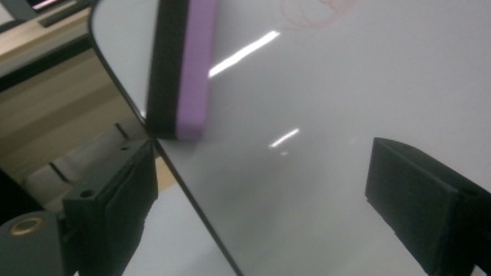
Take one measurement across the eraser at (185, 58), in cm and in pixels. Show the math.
Physical size ≈ 2.8 cm
Edge pixels: (152, 56), (209, 61)
Size in the image = √((209 - 152)² + (61 - 56)²) = 57 px
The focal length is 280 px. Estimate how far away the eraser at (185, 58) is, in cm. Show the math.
Distance = focal length × physical size / size in the image = 280 × 2.8 / 57 = 13.8 cm
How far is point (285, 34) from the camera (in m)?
0.198
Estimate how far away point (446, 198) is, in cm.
6.5
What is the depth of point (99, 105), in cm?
131.2
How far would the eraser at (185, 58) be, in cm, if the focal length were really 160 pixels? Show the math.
Distance = focal length × physical size / size in the image = 160 × 2.8 / 57 = 7.9 cm
